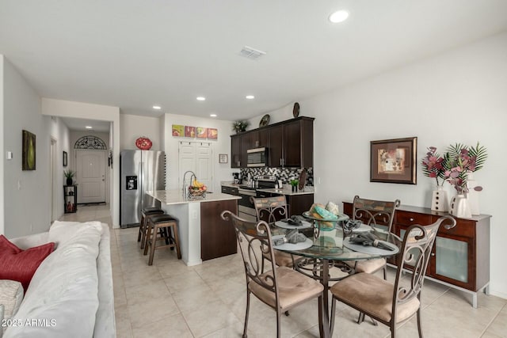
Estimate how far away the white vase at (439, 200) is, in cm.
276.6
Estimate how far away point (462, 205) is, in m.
2.461
